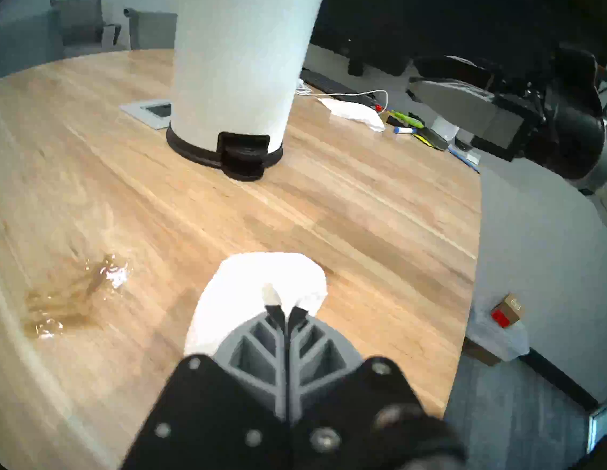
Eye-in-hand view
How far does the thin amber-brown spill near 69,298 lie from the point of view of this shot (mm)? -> 160 mm
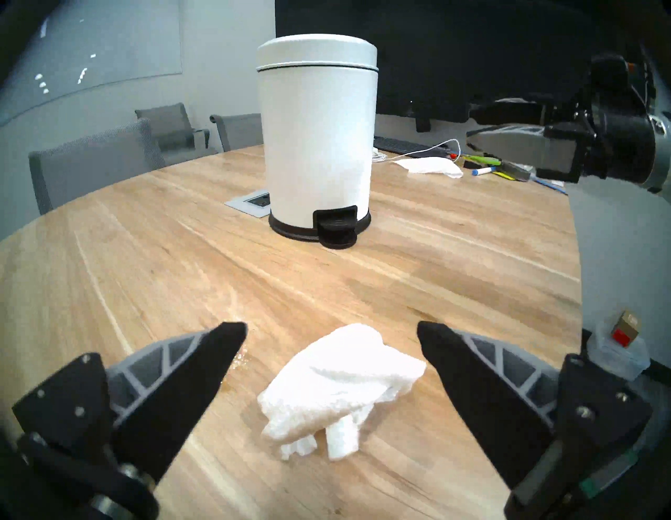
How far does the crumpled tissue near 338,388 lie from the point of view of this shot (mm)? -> 154 mm
